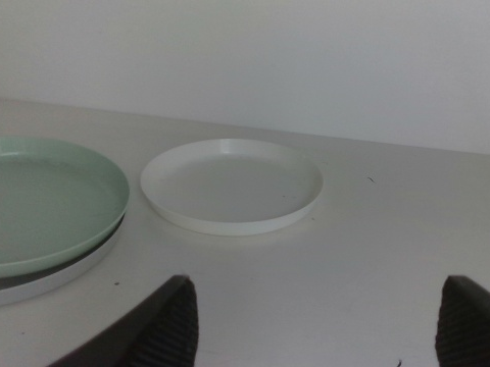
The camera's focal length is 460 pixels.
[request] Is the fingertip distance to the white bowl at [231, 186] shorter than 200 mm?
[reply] No
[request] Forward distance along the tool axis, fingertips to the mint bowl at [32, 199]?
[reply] About 0.307 m along the axis.
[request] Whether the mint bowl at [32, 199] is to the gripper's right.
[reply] No
